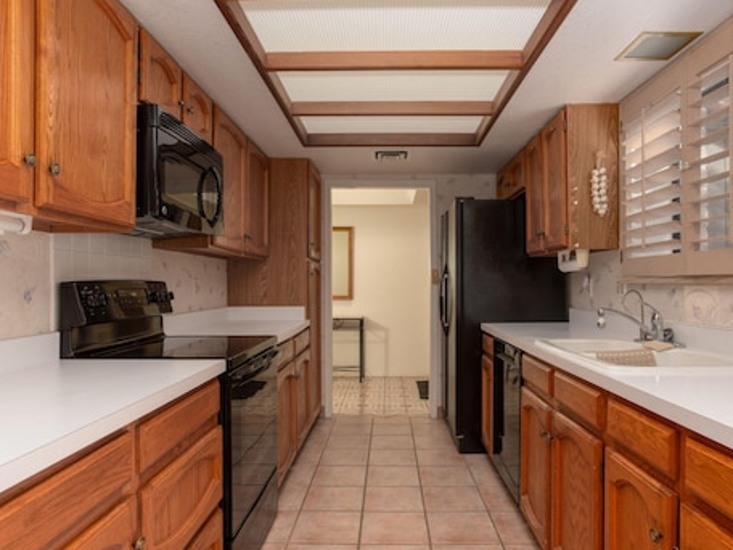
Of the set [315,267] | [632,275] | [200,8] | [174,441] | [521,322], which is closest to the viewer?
[174,441]

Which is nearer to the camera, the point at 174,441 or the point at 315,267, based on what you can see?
the point at 174,441

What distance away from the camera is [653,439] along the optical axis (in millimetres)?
1124

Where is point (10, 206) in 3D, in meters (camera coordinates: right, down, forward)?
(-0.84, -0.16, 1.20)

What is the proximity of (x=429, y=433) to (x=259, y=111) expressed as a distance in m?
2.46

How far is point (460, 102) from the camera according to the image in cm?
258

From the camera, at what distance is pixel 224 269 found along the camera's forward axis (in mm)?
3546

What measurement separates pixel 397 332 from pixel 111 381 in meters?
4.53

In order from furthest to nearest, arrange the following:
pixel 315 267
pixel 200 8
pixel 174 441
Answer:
1. pixel 315 267
2. pixel 200 8
3. pixel 174 441

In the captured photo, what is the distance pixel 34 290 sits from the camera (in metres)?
1.65

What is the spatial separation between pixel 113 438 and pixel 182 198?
1044 mm

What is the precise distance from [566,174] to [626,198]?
11.7 inches

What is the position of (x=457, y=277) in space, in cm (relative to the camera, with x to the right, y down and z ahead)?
(59, 2, 316)

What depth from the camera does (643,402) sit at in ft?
3.79

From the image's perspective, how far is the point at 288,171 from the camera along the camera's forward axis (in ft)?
11.7

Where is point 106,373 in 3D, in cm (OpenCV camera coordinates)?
(-75, 29, 145)

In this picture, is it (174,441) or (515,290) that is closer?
(174,441)

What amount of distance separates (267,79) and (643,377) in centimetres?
182

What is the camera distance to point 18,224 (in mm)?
1293

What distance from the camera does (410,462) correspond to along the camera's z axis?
3.01m

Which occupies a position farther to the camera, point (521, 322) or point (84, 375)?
point (521, 322)

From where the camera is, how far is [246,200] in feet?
9.70

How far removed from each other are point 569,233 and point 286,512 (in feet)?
6.31
